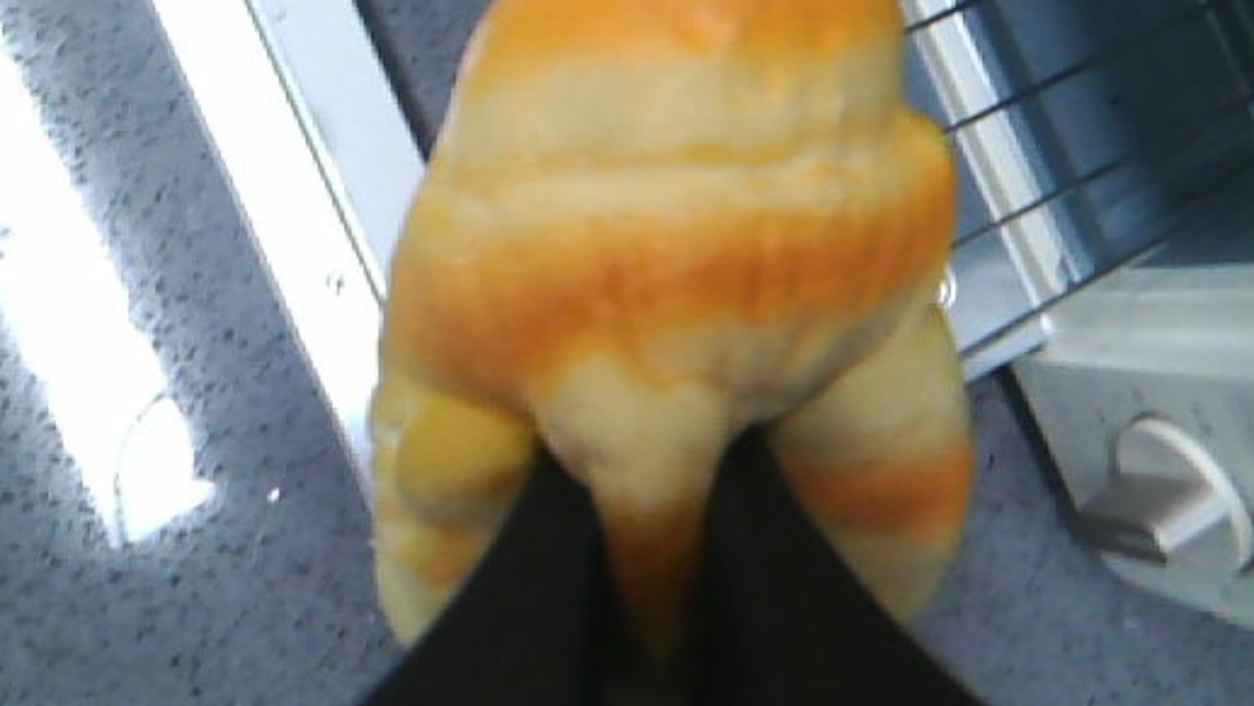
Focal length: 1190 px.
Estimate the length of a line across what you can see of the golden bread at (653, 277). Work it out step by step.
Real size ~ 5.7 cm
Endpoints: (391, 277), (944, 277)
Apparent size = 944 - 391 = 553 px
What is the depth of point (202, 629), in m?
0.284
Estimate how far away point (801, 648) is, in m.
0.075
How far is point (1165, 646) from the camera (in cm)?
35.4
